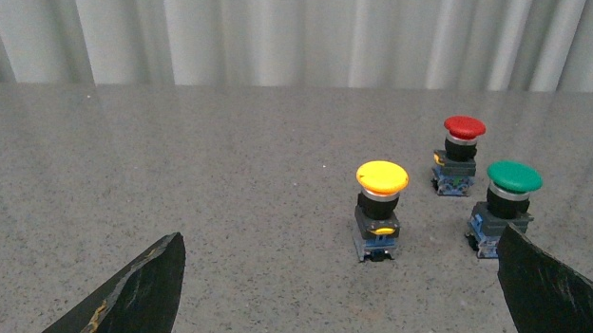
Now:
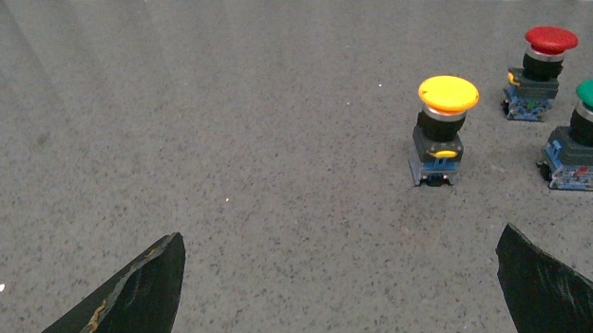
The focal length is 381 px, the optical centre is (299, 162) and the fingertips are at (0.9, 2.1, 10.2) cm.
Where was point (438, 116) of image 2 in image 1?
[375, 197]
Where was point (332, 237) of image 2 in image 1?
[283, 318]
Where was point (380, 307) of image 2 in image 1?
out of view
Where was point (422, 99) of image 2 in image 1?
[359, 182]
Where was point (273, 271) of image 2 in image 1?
out of view
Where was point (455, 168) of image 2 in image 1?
[394, 243]
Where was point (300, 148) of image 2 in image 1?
[250, 229]
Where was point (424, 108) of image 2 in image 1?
[362, 190]
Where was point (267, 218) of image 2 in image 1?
[218, 303]
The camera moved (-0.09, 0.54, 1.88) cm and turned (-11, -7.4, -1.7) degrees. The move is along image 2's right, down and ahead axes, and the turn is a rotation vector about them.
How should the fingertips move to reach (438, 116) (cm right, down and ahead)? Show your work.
Same point in image 1: (375, 197)
Lens distortion: small
Corrected for the turn = (375, 197) rotated by (11, 7.4, 1.7) degrees = (428, 127)
Parallax in y = 127 - 116 = 11 px
Pixels from centre = 127 - 162 = -35 px
Depth = (focal length × move down - pixels from centre × move ahead) / parallax = (381 × 0.54 - (-35) × 1.88) / 11 = (205.74 - (-65.8)) / 11 = 271.54 / 11 = 24.7 cm
Right of the camera = (x - centre x) × depth / focal length = (438 - 299) × 24.7 / 381 = 9.0 cm
Down from the camera = (y - centre y) × depth / focal length = (116 - 162) × 24.7 / 381 = -3.0 cm
Offset = (right, down, depth) - fingertips = (9.0, -3.0, 24.7) - (0.9, 2.1, 10.2) = (8.1, -5.1, 14.5) cm
Would the fingertips close on that exact spot? no
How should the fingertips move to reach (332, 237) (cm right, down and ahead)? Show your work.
Same point in image 1: (283, 318)
Lens distortion: small
Corrected for the turn = (283, 318) rotated by (11, 7.4, 1.7) degrees = (329, 238)
Parallax in x = 329 - 332 = -3 px, too small to triangulate
Estimated depth ≈ 25.3 cm
Right of the camera = (x - centre x) × depth / focal length = (332 - 299) × 25.3 / 381 = 2.2 cm
Down from the camera = (y - centre y) × depth / focal length = (237 - 162) × 25.3 / 381 = 5.0 cm
Offset = (right, down, depth) - fingertips = (2.2, 5.0, 25.3) - (0.9, 2.1, 10.2) = (1.3, 2.9, 15.1) cm
Would the fingertips close on that exact spot? no
